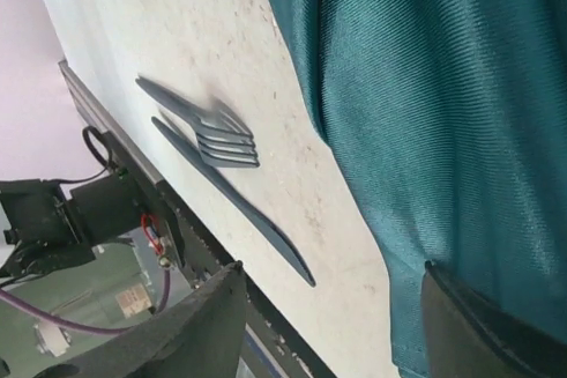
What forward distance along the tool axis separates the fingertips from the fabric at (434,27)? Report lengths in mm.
13 millimetres
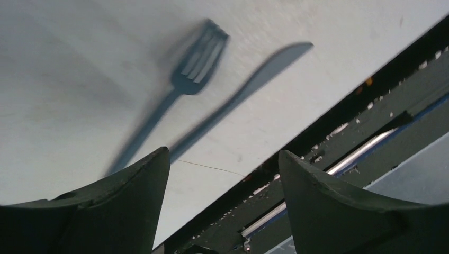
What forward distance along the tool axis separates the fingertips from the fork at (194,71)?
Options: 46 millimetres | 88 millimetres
46 millimetres
